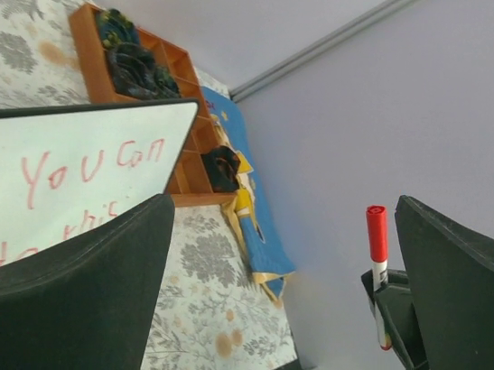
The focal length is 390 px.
**Question:** How far forward until the jaws are level with the glossy whiteboard at pixel (55,167)? A rough figure will do.
**Answer:** 12 cm

**Question:** Is the fingertip distance to the red cap at pixel (377,211) shorter than 7.6 cm? Return a boolean.
**Answer:** false

**Question:** Which way should the end effector shift to line up with the glossy whiteboard at pixel (55,167), left or right?
**Answer:** left

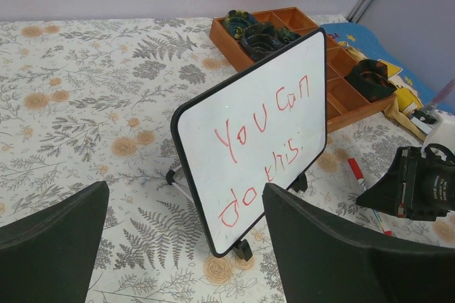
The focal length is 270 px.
**Question:** How far forward until the jaws are level with the glossy whiteboard at pixel (249,129)? A rough figure will do.
**Answer:** 15 cm

**Question:** Which way should the end effector shift to line up with the glossy whiteboard at pixel (249,129), left or right?
**Answer:** right

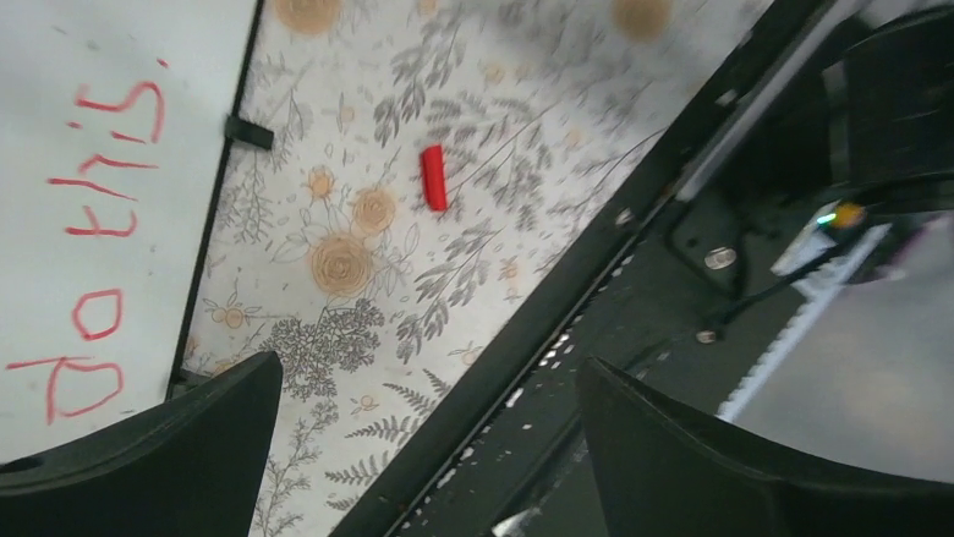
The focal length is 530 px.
**Question:** How far forward until the jaws are level with the red marker cap at pixel (433,177)? A rough figure will do.
**Answer:** 19 cm

**Question:** Which way should the end effector shift to line up with the whiteboard at pixel (77,91), left or right?
**Answer:** left

